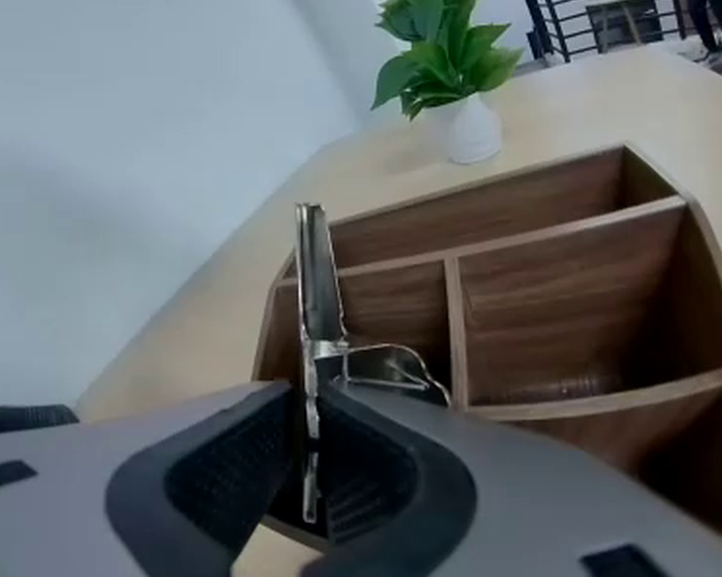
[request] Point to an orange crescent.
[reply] I can't answer that: there isn't an orange crescent in the photo.
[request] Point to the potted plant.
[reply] (441, 49)
